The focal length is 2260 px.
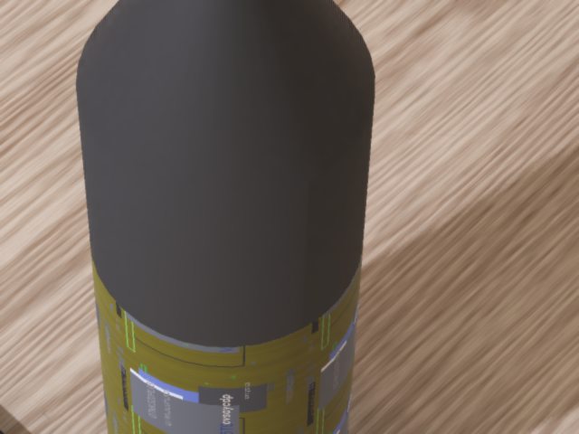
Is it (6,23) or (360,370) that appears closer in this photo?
(360,370)

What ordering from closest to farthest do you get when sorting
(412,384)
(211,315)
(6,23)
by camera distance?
(211,315), (412,384), (6,23)

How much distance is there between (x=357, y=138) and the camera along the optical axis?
2.140 feet

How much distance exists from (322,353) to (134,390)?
0.214 feet

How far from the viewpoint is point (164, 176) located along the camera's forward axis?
0.639 metres

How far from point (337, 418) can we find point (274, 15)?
20.6 centimetres

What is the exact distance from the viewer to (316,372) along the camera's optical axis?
2.413ft

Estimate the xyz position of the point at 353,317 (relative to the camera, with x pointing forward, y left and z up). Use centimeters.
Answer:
(74.3, -2.1, -3.3)

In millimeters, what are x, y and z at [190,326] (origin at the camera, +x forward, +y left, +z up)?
(695, 30, -34)

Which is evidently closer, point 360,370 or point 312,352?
point 312,352

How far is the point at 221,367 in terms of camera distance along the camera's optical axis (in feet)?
2.334

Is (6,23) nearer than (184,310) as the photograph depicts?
No

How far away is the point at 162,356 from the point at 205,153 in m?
0.105

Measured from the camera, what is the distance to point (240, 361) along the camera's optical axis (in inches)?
27.91

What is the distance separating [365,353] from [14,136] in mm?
178

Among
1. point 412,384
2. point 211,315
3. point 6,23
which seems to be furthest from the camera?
point 6,23

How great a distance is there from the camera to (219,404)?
73.0 cm

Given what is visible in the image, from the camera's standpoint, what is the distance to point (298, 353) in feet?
2.351

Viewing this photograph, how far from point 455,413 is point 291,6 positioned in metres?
0.287

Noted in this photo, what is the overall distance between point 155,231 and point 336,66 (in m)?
0.072

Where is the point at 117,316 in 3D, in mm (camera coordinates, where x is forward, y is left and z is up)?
(718, 55, -31)

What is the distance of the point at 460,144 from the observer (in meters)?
0.945

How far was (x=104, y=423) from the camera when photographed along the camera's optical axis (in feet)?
2.833
